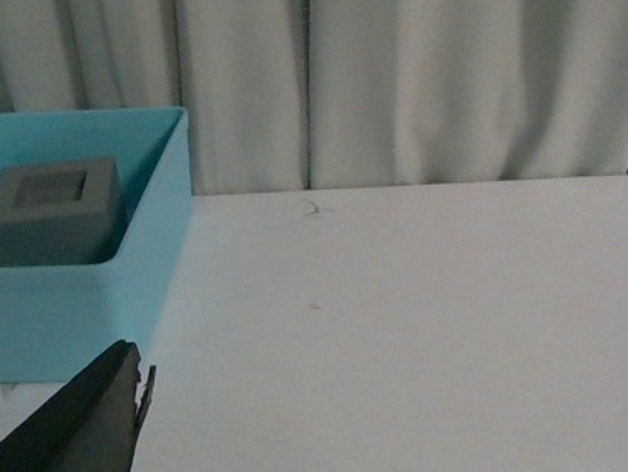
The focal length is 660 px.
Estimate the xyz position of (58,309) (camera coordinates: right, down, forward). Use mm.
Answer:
(-161, 46, 423)

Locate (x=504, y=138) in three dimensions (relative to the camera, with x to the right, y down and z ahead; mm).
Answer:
(190, -98, 655)

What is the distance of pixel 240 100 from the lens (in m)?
0.606

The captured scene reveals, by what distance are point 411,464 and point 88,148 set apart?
15.77 inches

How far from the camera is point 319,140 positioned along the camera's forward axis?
63.6cm

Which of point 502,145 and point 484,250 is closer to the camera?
point 484,250

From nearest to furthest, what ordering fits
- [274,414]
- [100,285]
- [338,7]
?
[100,285], [274,414], [338,7]

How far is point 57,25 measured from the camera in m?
0.568

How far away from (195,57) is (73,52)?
11.6 centimetres

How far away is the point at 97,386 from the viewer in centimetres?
8.8

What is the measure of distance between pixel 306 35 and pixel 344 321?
0.252m

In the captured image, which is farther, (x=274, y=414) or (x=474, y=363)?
(x=474, y=363)

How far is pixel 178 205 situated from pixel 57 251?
11.6cm

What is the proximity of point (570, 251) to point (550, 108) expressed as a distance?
0.142 meters

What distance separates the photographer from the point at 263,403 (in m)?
0.450

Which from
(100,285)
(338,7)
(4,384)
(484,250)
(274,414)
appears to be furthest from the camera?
(484,250)

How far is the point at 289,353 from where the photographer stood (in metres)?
0.488

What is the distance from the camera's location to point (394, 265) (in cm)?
56.9

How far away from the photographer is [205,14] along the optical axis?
0.545 metres

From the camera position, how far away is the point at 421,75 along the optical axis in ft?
1.961

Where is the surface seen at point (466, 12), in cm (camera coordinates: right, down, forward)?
(13.2, -19.5, 56.3)

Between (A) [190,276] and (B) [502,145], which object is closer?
(A) [190,276]

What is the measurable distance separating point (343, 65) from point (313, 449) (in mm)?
327
